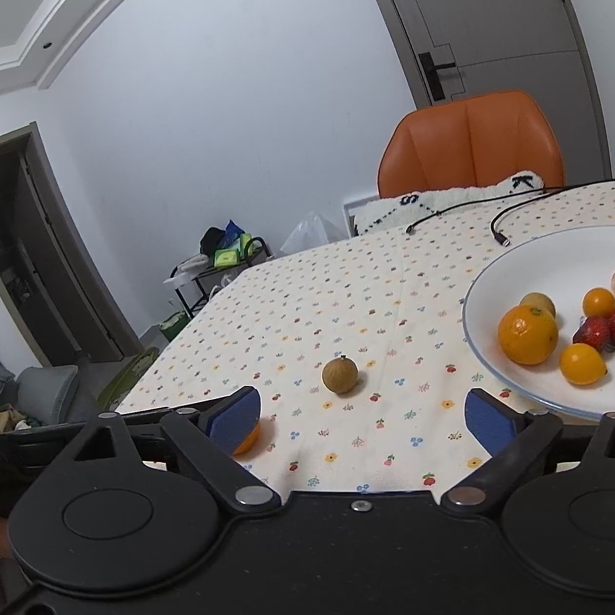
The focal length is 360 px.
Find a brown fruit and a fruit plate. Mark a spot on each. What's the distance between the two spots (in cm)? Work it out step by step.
Brown fruit: pixel (339, 374), depth: about 25.1 cm
Fruit plate: pixel (559, 265), depth: about 26.3 cm
Offset in the image plane: about 19.4 cm
Depth offset = 26.3 - 25.1 = 1.2 cm
Straight-line distance = sqrt(offset in the image plane^2 + depth offset^2) = sqrt(19.4^2 + 1.2^2) = 19.4 cm
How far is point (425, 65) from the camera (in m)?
1.324
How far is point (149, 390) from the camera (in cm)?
36.0
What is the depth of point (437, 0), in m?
1.138
